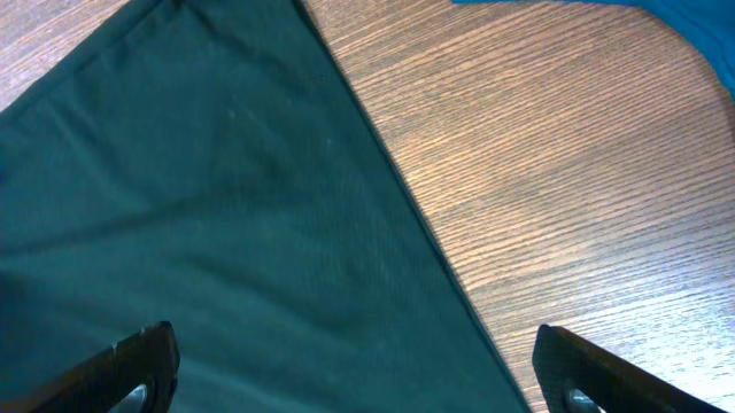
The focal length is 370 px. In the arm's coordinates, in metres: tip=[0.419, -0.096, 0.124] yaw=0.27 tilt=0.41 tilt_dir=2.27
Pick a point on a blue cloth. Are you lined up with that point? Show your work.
Blue cloth: at (701, 28)
Spot straight below the gripper: (403, 250)
Error right in the image ≈ 0.145 m
Error up in the image ≈ 0.119 m
Image right, in the arm's axes = (cos(yaw), sin(yaw)) = (cos(0.27), sin(0.27)) = (0.964, 0.267)
Image up, in the arm's axes = (-sin(yaw), cos(yaw)) = (-0.267, 0.964)
Move = error right × image right + error up × image up = 0.145 × (0.964, 0.267) + 0.119 × (-0.267, 0.964) = (0.108, 0.153) m
Target = tip + move = (0.419, -0.096) + (0.108, 0.153) = (0.527, 0.057) m
Length of the move = √(0.108² + 0.153²) = 0.187 m
Lined up (within 0.02 m)? 0.187 ≥ 0.02, so no
